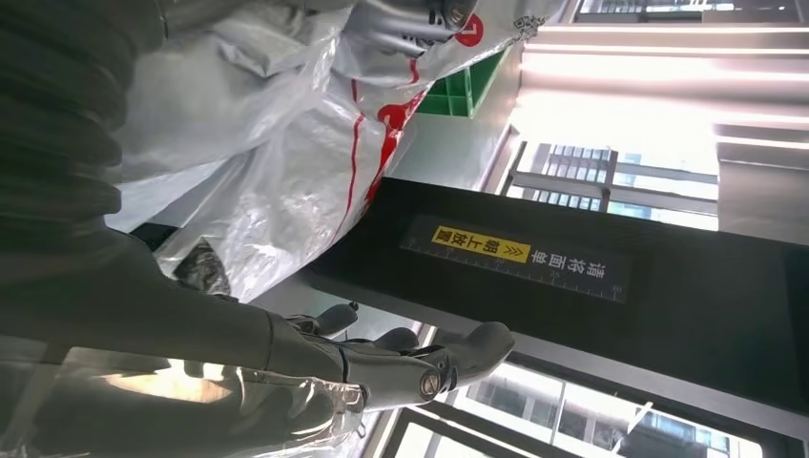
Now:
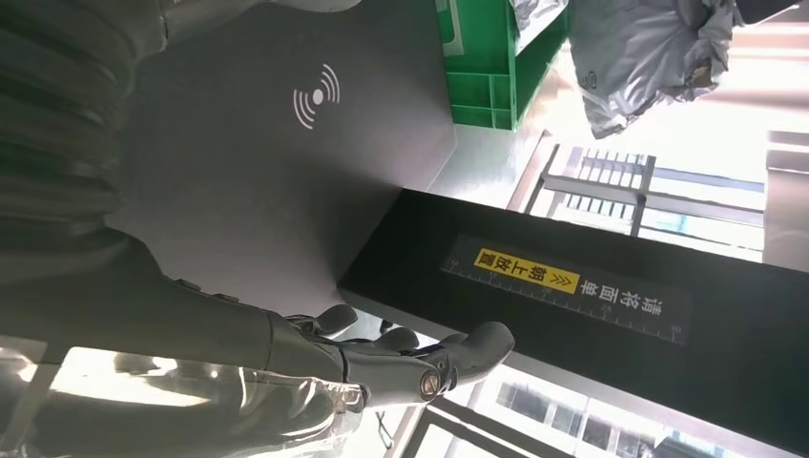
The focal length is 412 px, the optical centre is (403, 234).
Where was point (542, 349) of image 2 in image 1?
[496, 316]
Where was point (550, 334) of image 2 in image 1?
[504, 301]
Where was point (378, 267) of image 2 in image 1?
[338, 249]
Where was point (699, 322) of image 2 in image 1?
[639, 281]
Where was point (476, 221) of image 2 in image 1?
[433, 201]
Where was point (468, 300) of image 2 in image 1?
[426, 274]
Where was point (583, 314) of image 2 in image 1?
[533, 280]
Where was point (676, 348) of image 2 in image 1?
[619, 306]
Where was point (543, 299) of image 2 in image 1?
[496, 269]
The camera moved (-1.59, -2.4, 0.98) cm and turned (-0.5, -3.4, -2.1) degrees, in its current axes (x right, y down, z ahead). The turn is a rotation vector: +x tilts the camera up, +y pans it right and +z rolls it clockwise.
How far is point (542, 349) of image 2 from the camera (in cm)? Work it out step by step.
Same point in image 1: (496, 316)
Lens distortion: small
Corrected for the turn = (496, 316) rotated by (0.5, 3.4, 2.1) degrees = (519, 317)
Shift in y = 317 − 349 = -32 px
Pixels from centre = 317 − 234 = 83 px
Depth = (focal length × move down − pixels from centre × move ahead) / shift = (412 × (-2.4) − 83 × 0.98) / (-32) = (-988.8 − 81.34) / (-32) = -1070.14 / (-32) = 33.4 cm
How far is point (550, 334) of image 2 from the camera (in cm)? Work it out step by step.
Same point in image 1: (504, 301)
Lens distortion: small
Corrected for the turn = (504, 301) rotated by (0.5, 3.4, 2.1) degrees = (528, 303)
Shift in y = 303 − 334 = -31 px
Pixels from centre = 303 − 234 = 69 px
Depth = (focal length × move down − pixels from centre × move ahead) / shift = (412 × (-2.4) − 69 × 0.98) / (-31) = (-988.8 − 67.62) / (-31) = -1056.42 / (-31) = 34.1 cm
